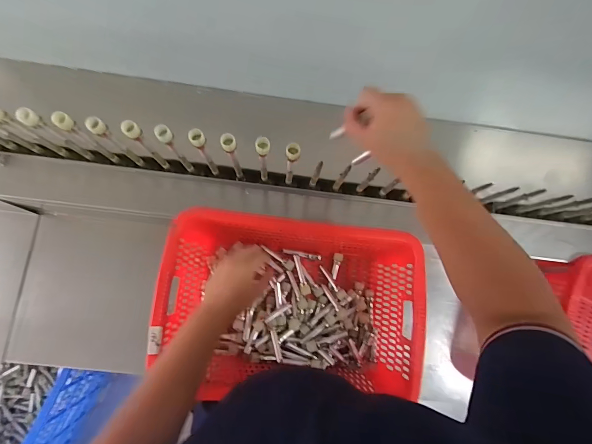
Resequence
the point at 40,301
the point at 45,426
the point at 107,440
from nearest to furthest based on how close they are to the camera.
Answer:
the point at 107,440 → the point at 40,301 → the point at 45,426

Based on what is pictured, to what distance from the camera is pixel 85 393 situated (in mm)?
1130

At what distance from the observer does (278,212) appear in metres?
0.775

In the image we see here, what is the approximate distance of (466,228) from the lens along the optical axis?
42.1 centimetres

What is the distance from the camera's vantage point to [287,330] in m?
0.739

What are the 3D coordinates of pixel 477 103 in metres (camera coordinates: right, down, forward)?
(0.884, -0.578, 1.556)

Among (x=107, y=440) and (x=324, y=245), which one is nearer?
(x=107, y=440)

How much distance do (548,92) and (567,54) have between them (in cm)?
13.4

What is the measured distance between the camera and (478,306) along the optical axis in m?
0.431

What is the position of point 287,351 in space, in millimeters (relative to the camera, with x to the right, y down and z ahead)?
(-19, 297, 733)

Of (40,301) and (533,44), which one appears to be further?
(533,44)

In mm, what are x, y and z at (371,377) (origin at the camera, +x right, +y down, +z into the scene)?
(169, 348, 714)

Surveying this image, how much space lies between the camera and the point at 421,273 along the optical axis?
0.648 m

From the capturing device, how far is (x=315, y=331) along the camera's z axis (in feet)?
2.418

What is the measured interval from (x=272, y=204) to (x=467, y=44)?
4.652 feet

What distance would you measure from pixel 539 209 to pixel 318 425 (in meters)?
0.641

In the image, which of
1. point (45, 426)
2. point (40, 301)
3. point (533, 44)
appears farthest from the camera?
point (533, 44)

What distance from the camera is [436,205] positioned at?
0.443m

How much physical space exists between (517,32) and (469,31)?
0.213 metres

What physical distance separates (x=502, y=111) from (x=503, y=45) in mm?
287

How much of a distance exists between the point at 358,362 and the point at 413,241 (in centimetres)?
30.5

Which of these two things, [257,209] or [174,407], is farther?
[257,209]

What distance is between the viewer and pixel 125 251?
3.004 feet
